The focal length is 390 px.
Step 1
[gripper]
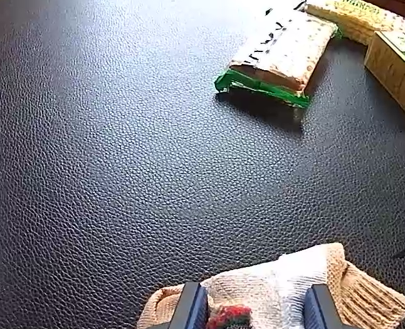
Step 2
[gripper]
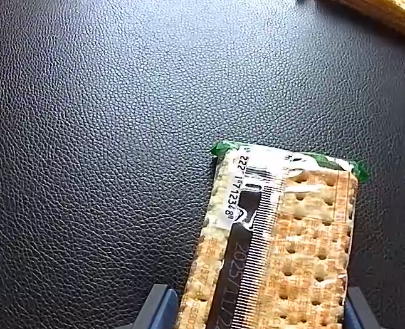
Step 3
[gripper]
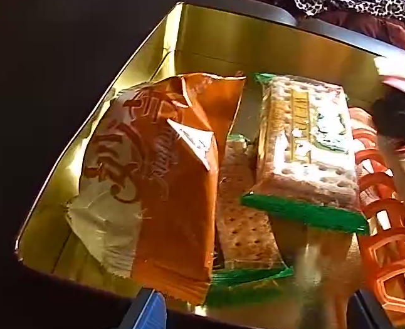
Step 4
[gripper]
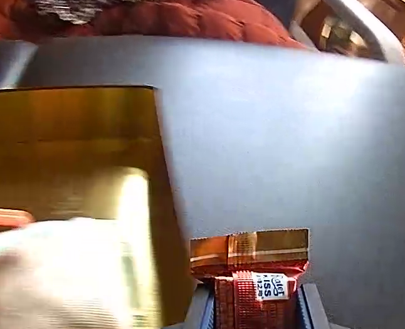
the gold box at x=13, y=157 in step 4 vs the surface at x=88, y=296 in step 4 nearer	surface at x=88, y=296 in step 4
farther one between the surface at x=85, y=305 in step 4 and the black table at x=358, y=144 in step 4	black table at x=358, y=144 in step 4
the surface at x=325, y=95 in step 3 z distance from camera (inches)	8
